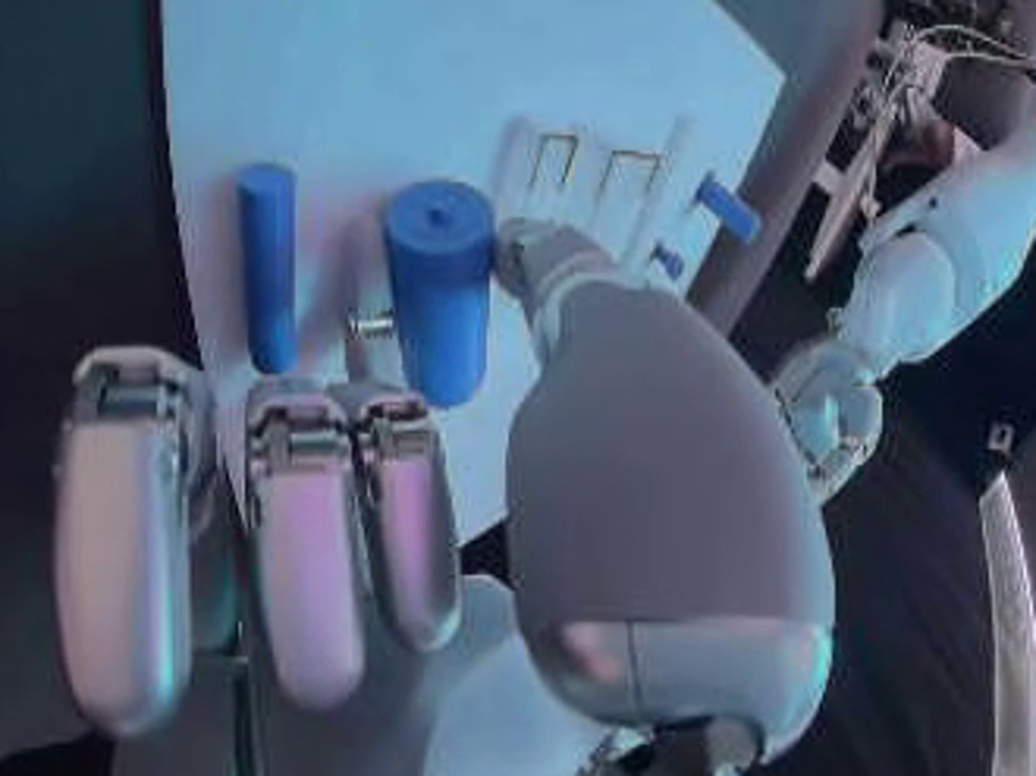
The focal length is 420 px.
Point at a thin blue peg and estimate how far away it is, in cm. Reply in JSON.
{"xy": [271, 259], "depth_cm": 10.0}
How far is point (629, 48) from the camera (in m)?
0.157
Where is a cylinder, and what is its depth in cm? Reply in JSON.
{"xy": [441, 287], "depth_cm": 12.5}
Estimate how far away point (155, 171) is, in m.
0.086
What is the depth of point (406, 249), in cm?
12.1
